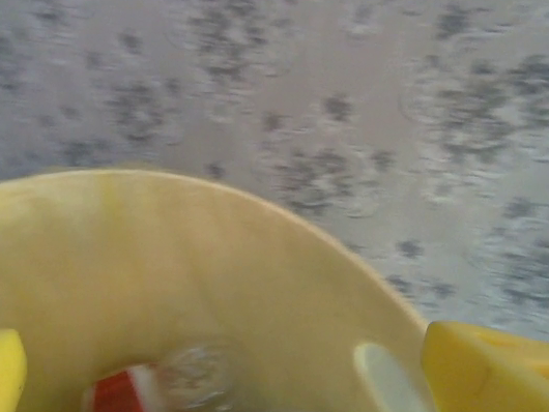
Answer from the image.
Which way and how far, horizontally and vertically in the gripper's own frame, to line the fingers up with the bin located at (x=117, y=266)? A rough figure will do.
6 cm to the left; 7 cm down
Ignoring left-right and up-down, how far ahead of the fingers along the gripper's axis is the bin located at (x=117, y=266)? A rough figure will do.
approximately 13 cm
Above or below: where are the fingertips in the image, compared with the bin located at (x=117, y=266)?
below
